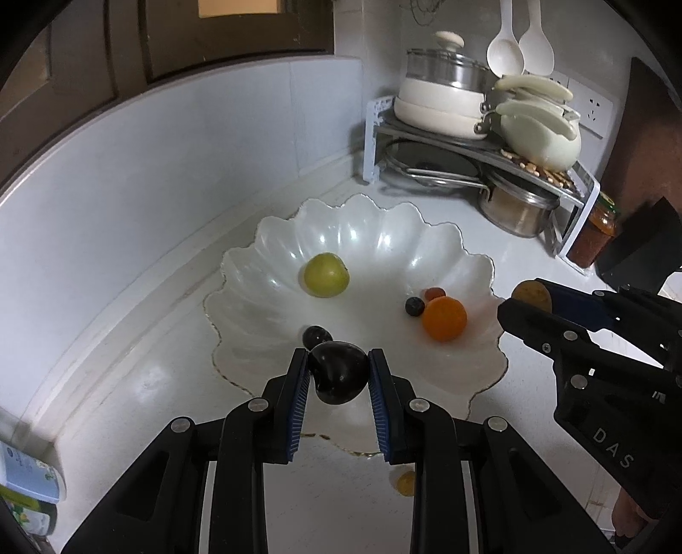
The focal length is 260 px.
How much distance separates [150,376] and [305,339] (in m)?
0.19

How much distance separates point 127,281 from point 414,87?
48.4 centimetres

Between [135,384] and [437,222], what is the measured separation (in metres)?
0.49

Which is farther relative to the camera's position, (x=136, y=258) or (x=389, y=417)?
(x=136, y=258)

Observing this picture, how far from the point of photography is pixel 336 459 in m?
0.19

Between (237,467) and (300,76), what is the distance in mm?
419

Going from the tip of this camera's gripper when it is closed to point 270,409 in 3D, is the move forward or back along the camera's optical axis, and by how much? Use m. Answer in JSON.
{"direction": "back", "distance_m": 0.057}

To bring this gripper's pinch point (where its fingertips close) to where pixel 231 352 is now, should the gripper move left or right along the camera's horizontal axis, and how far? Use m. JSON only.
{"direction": "left", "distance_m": 0.087}

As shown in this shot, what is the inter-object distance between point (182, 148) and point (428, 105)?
0.34m

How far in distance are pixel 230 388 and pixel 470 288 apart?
0.884 ft

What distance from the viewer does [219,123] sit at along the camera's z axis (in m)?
0.24

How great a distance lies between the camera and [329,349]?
11.3cm

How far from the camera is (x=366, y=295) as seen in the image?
29.3 cm

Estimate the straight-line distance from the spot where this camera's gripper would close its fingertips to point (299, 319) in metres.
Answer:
0.15

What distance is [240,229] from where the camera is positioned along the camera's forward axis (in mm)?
336

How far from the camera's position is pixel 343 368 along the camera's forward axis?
0.11m

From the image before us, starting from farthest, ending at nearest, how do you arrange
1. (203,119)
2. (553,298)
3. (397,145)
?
(397,145) → (203,119) → (553,298)

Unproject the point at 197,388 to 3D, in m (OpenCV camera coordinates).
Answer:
(-0.145, 0.102, 0.229)

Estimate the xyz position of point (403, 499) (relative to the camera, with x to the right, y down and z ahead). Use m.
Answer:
(0.055, 0.178, 0.163)

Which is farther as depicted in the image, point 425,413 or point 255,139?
point 255,139

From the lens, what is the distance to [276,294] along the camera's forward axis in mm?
282

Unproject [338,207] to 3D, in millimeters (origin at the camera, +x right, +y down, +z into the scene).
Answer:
(0, -101, 313)

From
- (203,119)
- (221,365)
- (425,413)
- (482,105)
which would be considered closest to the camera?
(425,413)

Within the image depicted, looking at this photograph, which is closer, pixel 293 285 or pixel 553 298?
pixel 553 298

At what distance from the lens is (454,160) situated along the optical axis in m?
0.47

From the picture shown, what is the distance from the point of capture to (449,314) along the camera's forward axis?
0.23m

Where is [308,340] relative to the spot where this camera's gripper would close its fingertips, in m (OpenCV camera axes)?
(-0.027, 0.011, 0.102)
